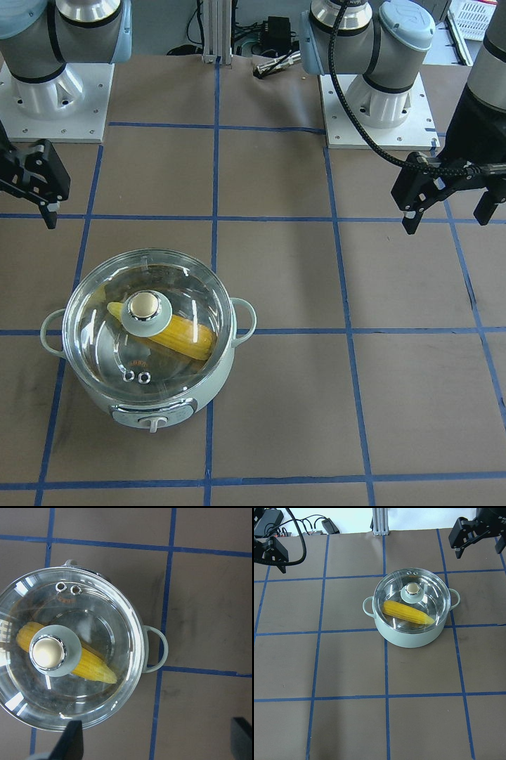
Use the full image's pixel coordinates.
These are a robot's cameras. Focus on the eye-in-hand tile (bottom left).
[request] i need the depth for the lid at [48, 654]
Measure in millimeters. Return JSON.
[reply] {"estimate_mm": 297}
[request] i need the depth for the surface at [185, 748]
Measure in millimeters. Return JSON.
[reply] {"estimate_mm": 486}
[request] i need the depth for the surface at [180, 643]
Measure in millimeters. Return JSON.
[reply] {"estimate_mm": 482}
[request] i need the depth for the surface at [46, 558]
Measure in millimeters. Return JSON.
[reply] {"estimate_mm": 496}
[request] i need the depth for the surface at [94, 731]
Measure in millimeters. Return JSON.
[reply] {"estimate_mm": 497}
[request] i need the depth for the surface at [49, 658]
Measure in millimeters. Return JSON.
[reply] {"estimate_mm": 296}
